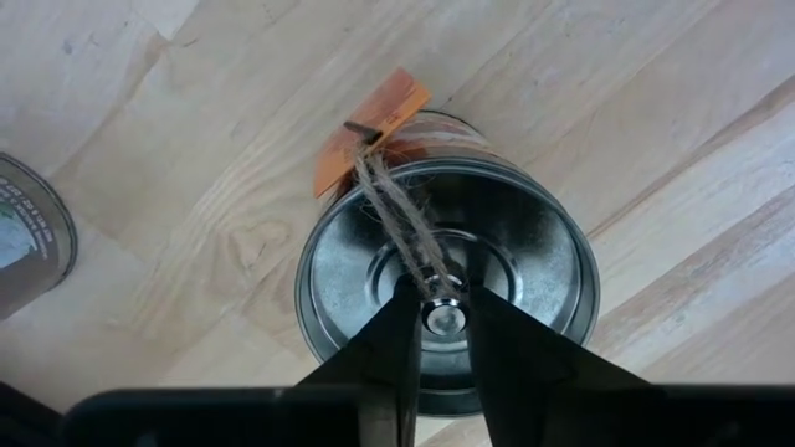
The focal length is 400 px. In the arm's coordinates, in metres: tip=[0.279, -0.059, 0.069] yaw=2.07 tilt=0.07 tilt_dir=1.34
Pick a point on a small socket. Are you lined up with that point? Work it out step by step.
Small socket: pixel (441, 316)
Going straight down, the gripper lands at: (437, 297)
Offset right in the picture ≈ -0.002 m
Offset up in the picture ≈ 0.005 m, after correcting for the viewing angle (in raw pixels, the point is below the landing spot)
Picture right, in the arm's axes = (cos(yaw), sin(yaw)) = (cos(2.07), sin(2.07)) = (-0.479, 0.878)
Picture up, in the arm's axes = (-sin(yaw), cos(yaw)) = (-0.878, -0.479)
Move = offset right · picture right + offset up · picture up = -0.002 · (-0.479, 0.878) + 0.005 · (-0.878, -0.479) = (-0.003, -0.004) m
Goal = tip + move = (0.279, -0.059) + (-0.003, -0.004) = (0.276, -0.063) m
Length of the move = √((-0.003)² + (-0.004)²) = 0.005 m
Lined up (within 0.02 m)? 0.005 < 0.02, so yes
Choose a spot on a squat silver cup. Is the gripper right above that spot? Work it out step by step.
Squat silver cup: pixel (447, 266)
Going straight down, the gripper lands at: (437, 297)
Offset right in the picture ≈ 0.000 m
Offset up in the picture ≈ 0.015 m
Picture right, in the arm's axes = (cos(yaw), sin(yaw)) = (cos(2.07), sin(2.07)) = (-0.479, 0.878)
Picture up, in the arm's axes = (-sin(yaw), cos(yaw)) = (-0.878, -0.479)
Move = offset right · picture right + offset up · picture up = 0.000 · (-0.479, 0.878) + 0.015 · (-0.878, -0.479) = (-0.013, -0.007) m
Goal = tip + move = (0.279, -0.059) + (-0.013, -0.007) = (0.266, -0.066) m
Length of the move = √((-0.013)² + (-0.007)²) = 0.015 m
Lined up (within 0.02 m)? 0.015 < 0.02, so yes
